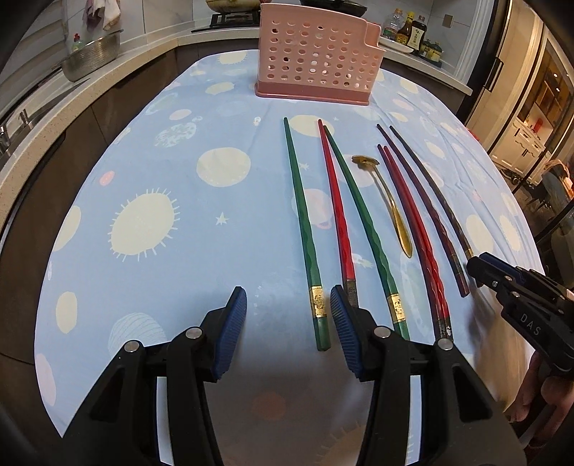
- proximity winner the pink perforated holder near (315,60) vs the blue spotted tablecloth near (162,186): The blue spotted tablecloth.
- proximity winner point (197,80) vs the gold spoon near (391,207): The gold spoon near (391,207).
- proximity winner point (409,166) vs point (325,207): Point (325,207).
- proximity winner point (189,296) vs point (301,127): Point (189,296).
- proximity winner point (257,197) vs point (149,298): Point (149,298).
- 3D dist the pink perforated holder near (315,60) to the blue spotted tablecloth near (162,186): 25.1 cm.
